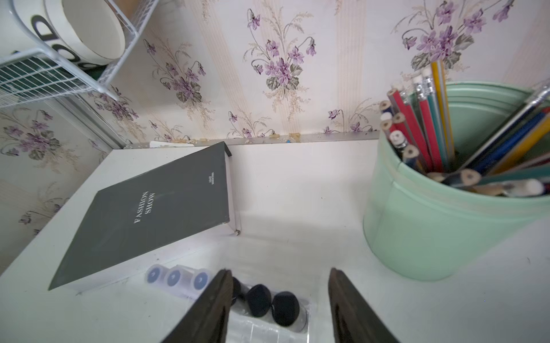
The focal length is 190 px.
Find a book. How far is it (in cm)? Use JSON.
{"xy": [165, 212], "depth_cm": 29.9}
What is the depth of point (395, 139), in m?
0.122
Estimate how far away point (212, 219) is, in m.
0.268
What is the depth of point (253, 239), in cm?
28.3
